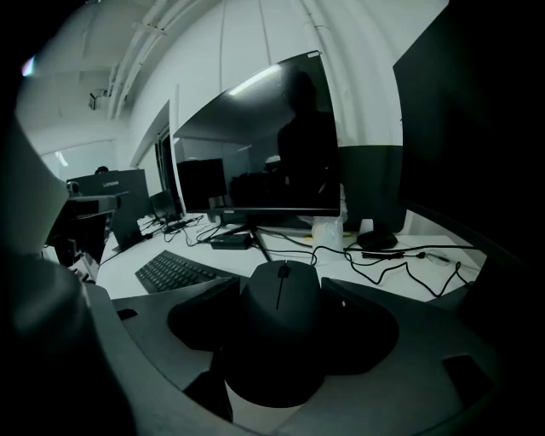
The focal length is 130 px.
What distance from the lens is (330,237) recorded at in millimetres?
271

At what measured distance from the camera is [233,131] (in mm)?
289

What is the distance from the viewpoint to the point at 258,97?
0.232m

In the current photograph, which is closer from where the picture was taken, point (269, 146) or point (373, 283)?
point (373, 283)

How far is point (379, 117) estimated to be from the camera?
0.966 feet

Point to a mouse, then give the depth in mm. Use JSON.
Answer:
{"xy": [282, 315], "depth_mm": 65}

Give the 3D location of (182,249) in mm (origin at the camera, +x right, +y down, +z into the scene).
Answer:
(-350, 126, 405)

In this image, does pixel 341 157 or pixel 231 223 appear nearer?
pixel 341 157

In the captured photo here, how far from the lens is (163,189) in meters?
1.324

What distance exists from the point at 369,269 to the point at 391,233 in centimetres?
14.3

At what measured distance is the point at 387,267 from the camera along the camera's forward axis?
8.27 inches

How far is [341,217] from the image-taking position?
0.871ft

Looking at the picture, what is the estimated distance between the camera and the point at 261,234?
44.4cm

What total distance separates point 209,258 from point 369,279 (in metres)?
0.397

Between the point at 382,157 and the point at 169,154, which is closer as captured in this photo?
the point at 382,157

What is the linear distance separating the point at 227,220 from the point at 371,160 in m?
0.576

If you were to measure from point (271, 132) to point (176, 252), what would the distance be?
492mm

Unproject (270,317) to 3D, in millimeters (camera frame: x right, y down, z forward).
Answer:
(-4, 61, 65)
